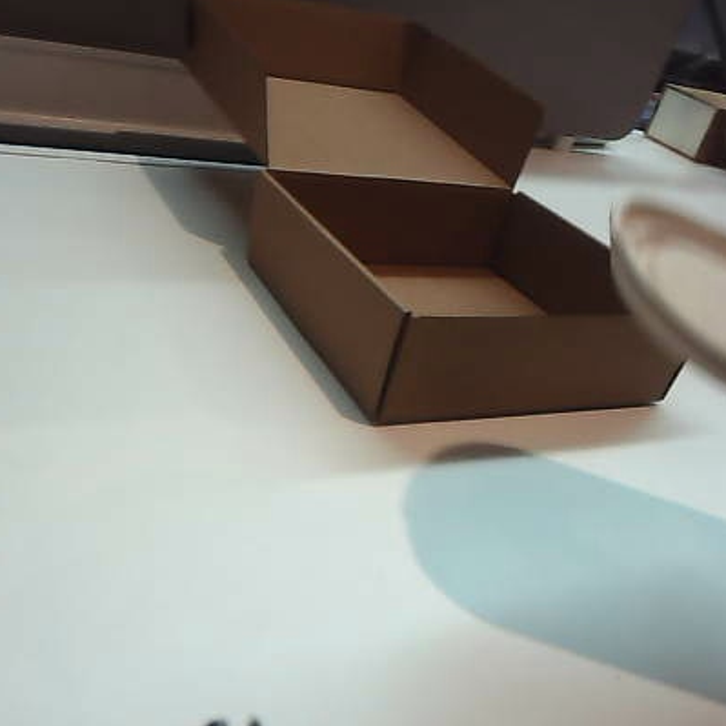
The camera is 22.3 cm above the table.
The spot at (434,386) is 2.3 cm above the table.
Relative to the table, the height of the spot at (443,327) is 5.7 cm.
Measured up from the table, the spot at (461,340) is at 5.0 cm.
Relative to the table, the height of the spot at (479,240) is 2.3 cm.
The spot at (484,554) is 0.0 cm above the table.
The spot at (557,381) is 2.2 cm above the table.
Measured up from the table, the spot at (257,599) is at 0.0 cm.
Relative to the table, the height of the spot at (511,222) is 4.1 cm.
